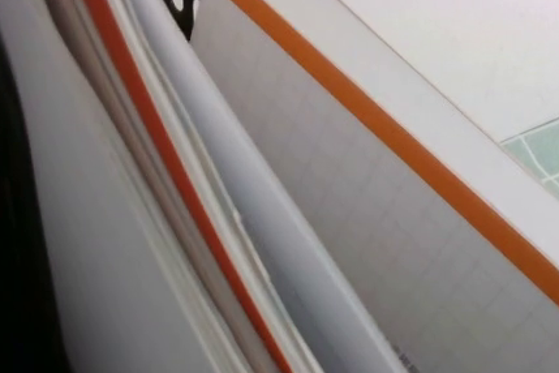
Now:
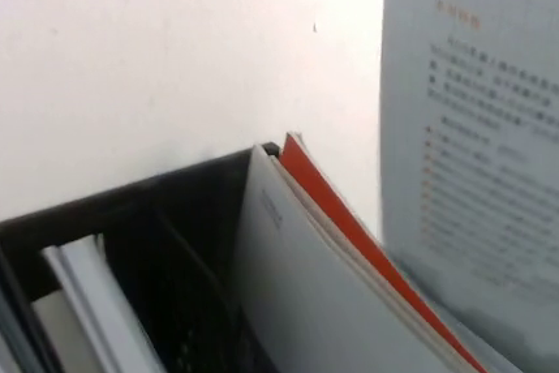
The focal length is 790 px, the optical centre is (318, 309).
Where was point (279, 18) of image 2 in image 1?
out of view
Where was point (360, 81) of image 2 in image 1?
out of view
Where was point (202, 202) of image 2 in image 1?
out of view
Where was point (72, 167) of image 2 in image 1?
out of view
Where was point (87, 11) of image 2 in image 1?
out of view
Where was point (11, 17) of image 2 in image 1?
out of view
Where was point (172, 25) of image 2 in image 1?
out of view
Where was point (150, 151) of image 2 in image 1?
out of view
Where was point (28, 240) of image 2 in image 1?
out of view
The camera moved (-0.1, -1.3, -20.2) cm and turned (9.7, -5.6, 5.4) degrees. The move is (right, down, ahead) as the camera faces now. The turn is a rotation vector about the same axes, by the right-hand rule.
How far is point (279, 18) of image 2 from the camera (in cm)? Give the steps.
Same point in image 1: out of view, so can't triangulate
Depth ≈ 44.0 cm
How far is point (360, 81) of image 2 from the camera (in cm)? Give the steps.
Same point in image 1: out of view, so can't triangulate
Depth ≈ 52.4 cm
